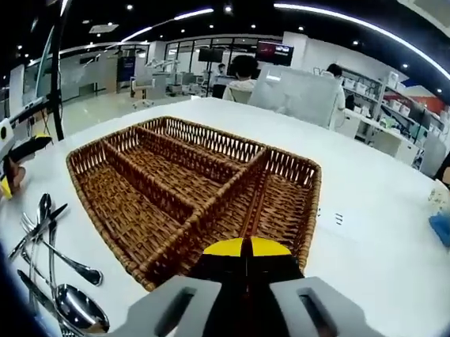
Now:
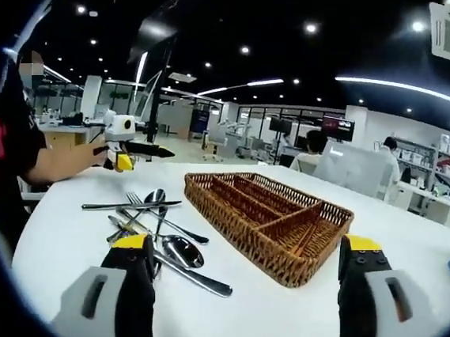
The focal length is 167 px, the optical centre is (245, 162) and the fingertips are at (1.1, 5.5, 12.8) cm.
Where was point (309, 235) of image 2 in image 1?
[255, 217]
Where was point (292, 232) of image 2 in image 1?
[225, 218]
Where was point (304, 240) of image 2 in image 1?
[249, 234]
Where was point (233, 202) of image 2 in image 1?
[130, 181]
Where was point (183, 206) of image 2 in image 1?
[71, 210]
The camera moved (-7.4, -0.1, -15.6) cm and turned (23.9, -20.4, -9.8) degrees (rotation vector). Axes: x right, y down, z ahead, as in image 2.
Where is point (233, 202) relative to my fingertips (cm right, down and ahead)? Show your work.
Match in image 1: (130, 181)
Lens distortion: too large to triangulate
Depth by eye: about 37.9 cm
Right of the camera: about -2.7 cm
Down from the camera: about 9.4 cm
Offset = (right, down, depth) - fingertips = (-2.7, 9.4, 37.9) - (1.1, 5.5, 12.8) = (-3.8, 3.9, 25.1) cm
Between the fingers? no
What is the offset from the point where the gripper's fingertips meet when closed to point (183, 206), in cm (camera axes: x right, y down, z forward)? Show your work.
Match in image 1: (71, 210)
Lens distortion: too large to triangulate
Depth by eye: about 34.2 cm
Right of the camera: about -13.8 cm
Down from the camera: about 9.9 cm
Offset = (right, down, depth) - fingertips = (-13.8, 9.9, 34.2) - (1.1, 5.5, 12.8) = (-14.9, 4.4, 21.4) cm
Between the fingers? no
